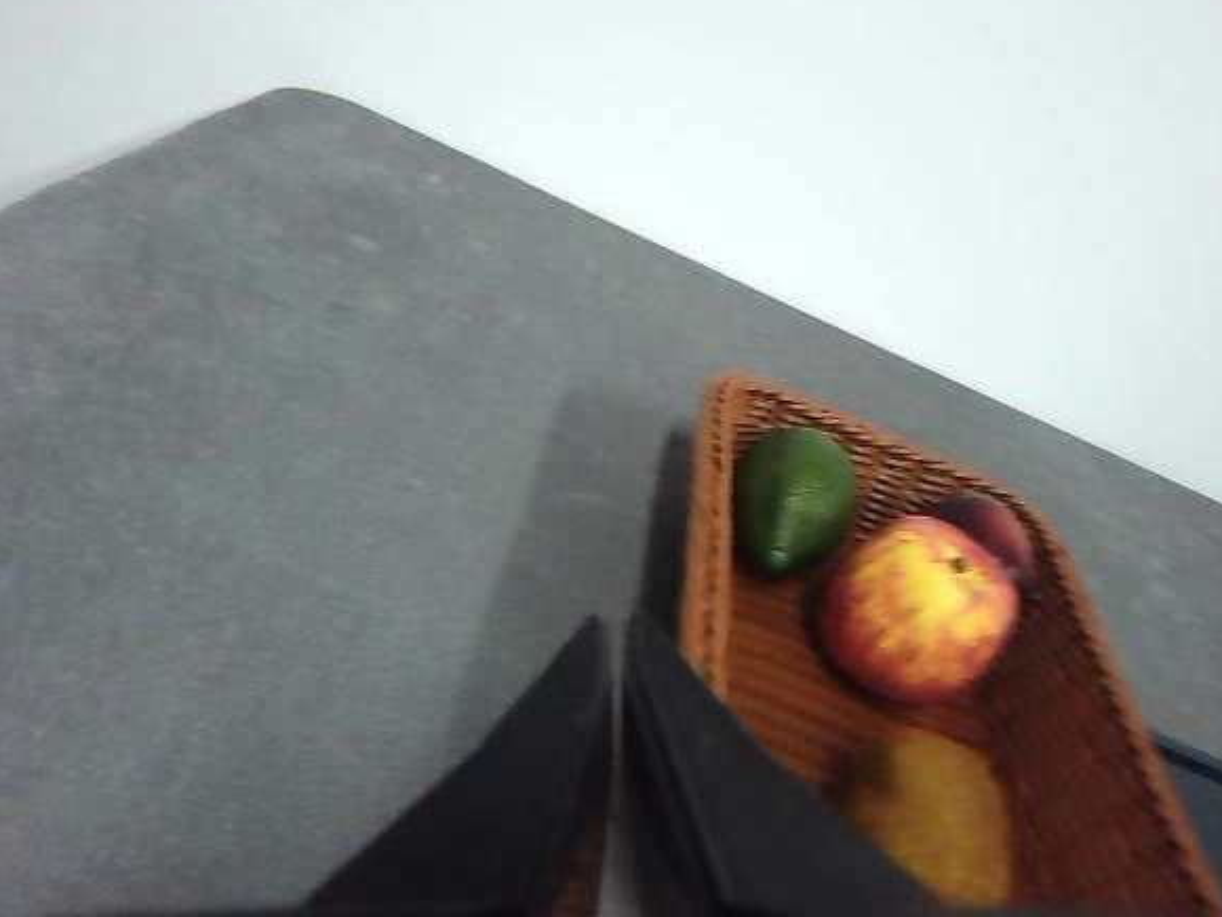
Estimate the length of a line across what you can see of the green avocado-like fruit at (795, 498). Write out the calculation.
Physical size ≈ 6.7 cm
Endpoints: (795, 426), (795, 570)
Size in pixels = 570 − 426 = 144 px
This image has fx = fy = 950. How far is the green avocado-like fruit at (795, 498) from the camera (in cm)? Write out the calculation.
Distance from the camera = focal length × physical size ÷ size in pixels = 950 × 6.7 ÷ 144 = 44.2 cm
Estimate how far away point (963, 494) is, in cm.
45.7
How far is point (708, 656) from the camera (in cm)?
30.1
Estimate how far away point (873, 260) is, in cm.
73.7
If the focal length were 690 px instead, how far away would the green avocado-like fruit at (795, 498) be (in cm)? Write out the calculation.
Distance from the camera = focal length × physical size ÷ size in pixels = 690 × 6.7 ÷ 144 = 32.1 cm
